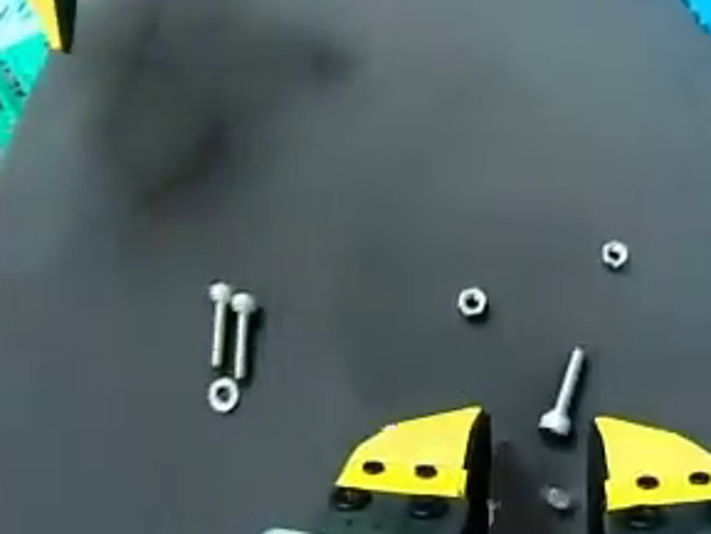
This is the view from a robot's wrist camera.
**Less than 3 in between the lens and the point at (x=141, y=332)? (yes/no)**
No.

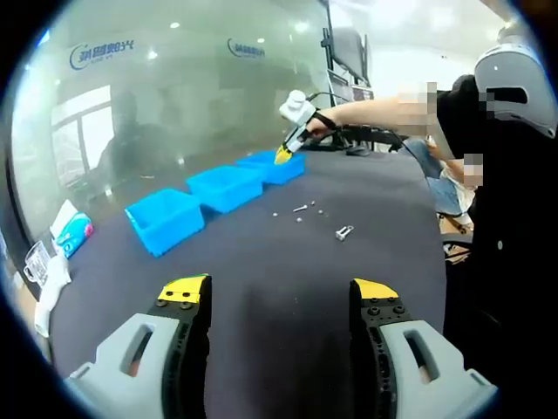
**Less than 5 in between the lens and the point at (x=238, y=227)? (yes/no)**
No.

